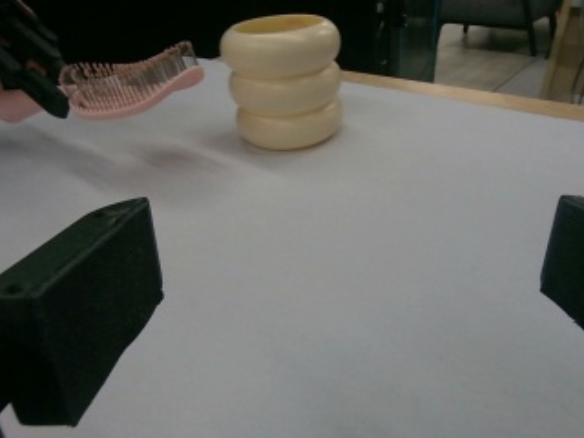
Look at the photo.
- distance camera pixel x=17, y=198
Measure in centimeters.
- 34.9 cm.
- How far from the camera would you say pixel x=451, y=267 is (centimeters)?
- 22.2 cm.
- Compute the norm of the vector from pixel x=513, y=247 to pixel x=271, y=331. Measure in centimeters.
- 15.2 cm.
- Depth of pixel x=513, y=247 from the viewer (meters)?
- 0.229 m.
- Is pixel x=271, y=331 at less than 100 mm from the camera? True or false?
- False.
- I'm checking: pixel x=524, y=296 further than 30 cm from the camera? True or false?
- False.
